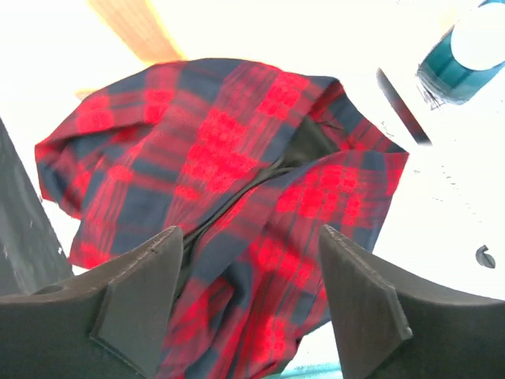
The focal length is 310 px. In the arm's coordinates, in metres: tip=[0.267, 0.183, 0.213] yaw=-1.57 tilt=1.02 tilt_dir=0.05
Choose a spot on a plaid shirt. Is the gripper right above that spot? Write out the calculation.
Plaid shirt: pixel (229, 174)
Where the gripper would land: (259, 234)
Gap right in the image ~ -0.030 m
Gap up in the image ~ 0.053 m
Image right, in the arm's axes = (cos(yaw), sin(yaw)) = (cos(-1.57), sin(-1.57)) = (0.001, -1.000)
Image up, in the arm's axes = (-sin(yaw), cos(yaw)) = (1.000, 0.001)
Move = gap right * image right + gap up * image up = -0.030 * (0.001, -1.000) + 0.053 * (1.000, 0.001) = (0.053, 0.030) m
New position = tip + move = (0.267, 0.183) + (0.053, 0.030) = (0.320, 0.213) m
Distance to move = sqrt(0.053**2 + 0.030**2) = 0.061 m
Lined up (within 0.02 m)? 0.061 >= 0.02, so no
